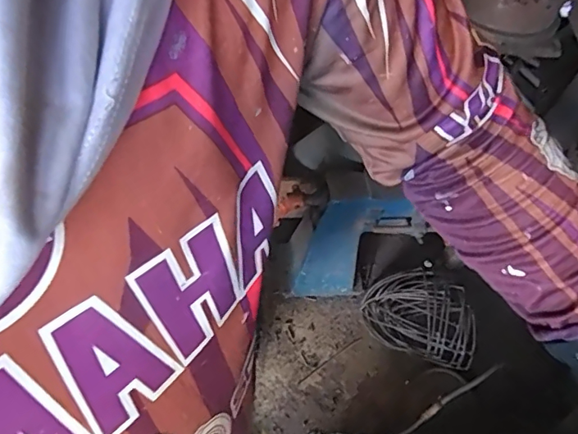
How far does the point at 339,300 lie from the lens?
1.424 metres

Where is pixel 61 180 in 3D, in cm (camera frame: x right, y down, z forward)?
(-7.2, -1.2, 15.2)

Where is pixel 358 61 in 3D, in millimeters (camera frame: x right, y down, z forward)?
(37, -82, 258)

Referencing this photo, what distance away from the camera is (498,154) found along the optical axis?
0.315 m

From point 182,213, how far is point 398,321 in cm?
123.6

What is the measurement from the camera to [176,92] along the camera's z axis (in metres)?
0.186

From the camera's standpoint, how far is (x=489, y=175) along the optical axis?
12.59 inches

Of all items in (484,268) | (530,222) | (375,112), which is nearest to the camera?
(375,112)

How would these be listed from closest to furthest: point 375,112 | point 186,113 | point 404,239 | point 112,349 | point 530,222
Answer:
point 186,113
point 112,349
point 375,112
point 530,222
point 404,239

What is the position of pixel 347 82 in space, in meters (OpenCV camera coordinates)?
(0.032, -0.075, 0.271)

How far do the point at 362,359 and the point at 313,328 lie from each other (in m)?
0.154

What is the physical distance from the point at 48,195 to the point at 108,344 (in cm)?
10.4

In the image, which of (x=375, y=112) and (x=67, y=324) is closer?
(x=67, y=324)

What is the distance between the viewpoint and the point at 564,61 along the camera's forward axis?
93.7cm

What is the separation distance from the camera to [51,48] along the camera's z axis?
0.461ft

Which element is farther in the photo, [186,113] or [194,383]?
[194,383]

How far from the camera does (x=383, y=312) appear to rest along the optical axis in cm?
139.1

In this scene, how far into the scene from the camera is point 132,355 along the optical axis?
0.789 feet

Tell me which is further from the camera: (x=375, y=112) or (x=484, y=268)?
(x=484, y=268)

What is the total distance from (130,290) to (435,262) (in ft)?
4.506

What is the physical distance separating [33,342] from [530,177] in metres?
0.292

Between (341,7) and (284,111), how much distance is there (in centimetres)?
5.6

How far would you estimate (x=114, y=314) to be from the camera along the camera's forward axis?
224 mm
